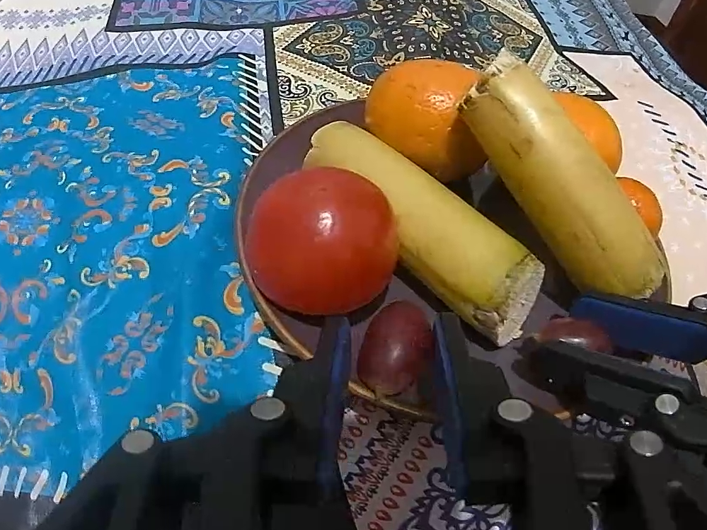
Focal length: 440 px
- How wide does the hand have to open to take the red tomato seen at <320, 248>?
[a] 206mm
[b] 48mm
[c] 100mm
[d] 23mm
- [b] 48mm
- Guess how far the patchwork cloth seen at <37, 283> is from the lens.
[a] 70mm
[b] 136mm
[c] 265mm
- [b] 136mm
